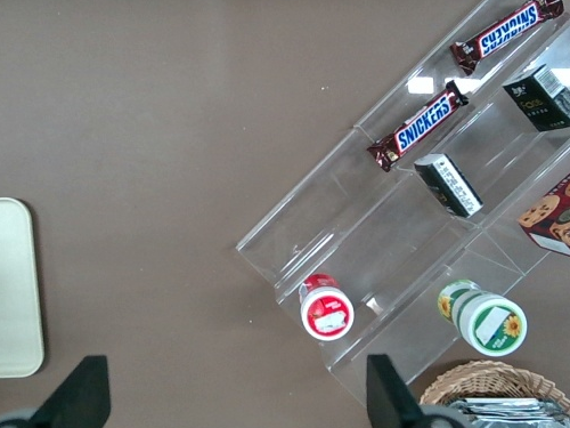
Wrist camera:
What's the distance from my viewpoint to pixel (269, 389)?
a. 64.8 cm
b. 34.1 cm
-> a. 64.8 cm
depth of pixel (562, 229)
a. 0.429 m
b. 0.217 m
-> a. 0.429 m
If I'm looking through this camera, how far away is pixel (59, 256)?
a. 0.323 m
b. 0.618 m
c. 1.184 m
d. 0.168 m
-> b. 0.618 m
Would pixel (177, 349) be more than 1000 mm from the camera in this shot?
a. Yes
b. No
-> b. No
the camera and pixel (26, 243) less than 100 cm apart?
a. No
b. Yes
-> b. Yes
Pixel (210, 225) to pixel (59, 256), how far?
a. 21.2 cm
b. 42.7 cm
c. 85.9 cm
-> a. 21.2 cm
